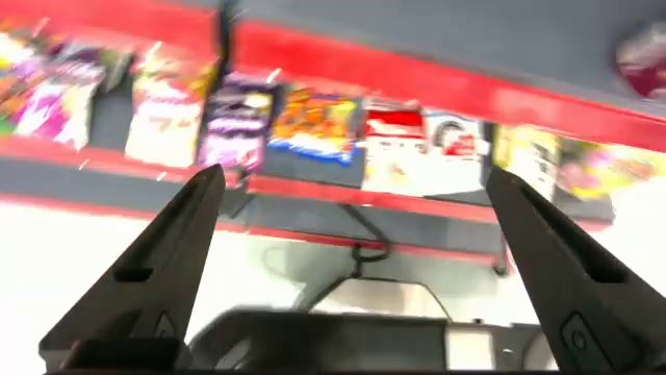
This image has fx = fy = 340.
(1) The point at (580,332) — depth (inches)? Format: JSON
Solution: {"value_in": 3.0}
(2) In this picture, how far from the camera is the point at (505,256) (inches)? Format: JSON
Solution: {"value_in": 46.1}
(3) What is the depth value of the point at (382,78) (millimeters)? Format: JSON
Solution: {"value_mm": 290}
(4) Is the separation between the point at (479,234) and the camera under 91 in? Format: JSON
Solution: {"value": true}
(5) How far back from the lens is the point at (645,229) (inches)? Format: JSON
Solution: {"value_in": 46.6}
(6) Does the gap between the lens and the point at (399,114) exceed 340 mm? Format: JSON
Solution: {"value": true}
